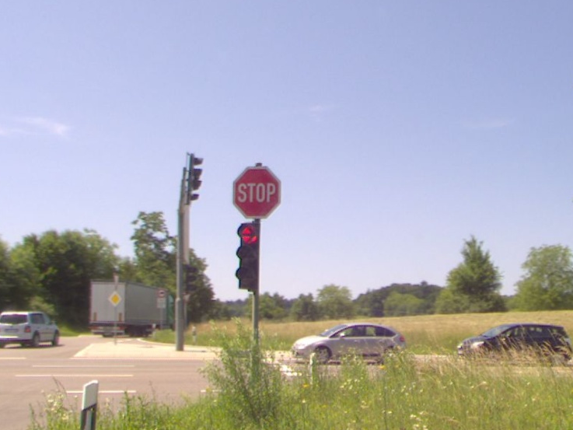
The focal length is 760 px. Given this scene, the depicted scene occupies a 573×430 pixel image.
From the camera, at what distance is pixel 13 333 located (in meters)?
35.8

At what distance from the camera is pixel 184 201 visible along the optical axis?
96.8 ft

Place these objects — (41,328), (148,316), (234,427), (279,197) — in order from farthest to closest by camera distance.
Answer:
1. (148,316)
2. (41,328)
3. (279,197)
4. (234,427)

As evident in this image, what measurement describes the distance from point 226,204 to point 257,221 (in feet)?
6.80

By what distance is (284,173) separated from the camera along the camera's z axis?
13.7 meters

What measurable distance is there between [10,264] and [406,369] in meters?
70.3

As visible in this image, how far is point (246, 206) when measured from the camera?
45.5ft

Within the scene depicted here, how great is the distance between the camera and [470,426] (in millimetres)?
7580

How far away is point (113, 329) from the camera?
5571 centimetres

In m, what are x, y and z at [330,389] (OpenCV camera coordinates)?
(0.71, 2.69, 12.10)

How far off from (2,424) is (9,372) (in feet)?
34.6

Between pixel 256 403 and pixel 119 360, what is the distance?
17.5 m

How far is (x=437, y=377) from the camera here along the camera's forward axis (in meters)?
10.5

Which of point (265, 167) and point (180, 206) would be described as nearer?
point (265, 167)

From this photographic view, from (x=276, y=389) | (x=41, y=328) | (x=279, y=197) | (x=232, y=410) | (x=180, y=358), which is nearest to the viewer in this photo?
(x=232, y=410)

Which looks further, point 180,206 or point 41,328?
point 41,328

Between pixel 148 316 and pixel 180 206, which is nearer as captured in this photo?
pixel 180 206

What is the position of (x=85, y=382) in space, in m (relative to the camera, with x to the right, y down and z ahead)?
(-5.00, 4.06, 19.38)

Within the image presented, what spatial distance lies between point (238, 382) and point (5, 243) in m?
72.7

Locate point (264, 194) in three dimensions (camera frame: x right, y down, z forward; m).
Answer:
(-0.35, -0.33, 13.82)

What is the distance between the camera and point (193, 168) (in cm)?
2502

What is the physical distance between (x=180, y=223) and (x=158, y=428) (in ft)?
78.9

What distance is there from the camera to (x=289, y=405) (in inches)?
393
